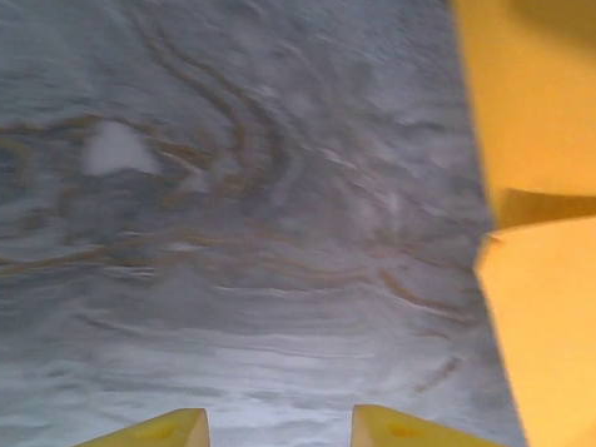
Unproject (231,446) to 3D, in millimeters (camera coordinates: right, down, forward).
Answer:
(-23, 77, 164)

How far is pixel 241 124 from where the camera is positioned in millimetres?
176

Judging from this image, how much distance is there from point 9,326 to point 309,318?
0.099 metres

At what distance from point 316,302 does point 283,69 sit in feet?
0.284

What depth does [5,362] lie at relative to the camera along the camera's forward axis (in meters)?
0.140

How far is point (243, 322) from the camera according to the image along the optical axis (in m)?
0.169

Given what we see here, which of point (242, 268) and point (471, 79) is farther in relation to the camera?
point (471, 79)

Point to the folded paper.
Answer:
[577, 197]

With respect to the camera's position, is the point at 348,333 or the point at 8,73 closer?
the point at 8,73

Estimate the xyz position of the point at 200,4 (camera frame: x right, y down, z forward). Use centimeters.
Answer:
(-3.4, -7.7, 17.4)

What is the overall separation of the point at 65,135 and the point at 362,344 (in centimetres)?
12.7

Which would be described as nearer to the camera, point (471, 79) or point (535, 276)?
point (535, 276)

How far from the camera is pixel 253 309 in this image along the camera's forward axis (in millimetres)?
171

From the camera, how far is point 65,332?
0.147 m

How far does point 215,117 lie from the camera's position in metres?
0.172

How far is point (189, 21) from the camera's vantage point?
0.563 feet

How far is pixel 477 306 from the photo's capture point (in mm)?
210

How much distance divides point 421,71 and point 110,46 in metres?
0.122
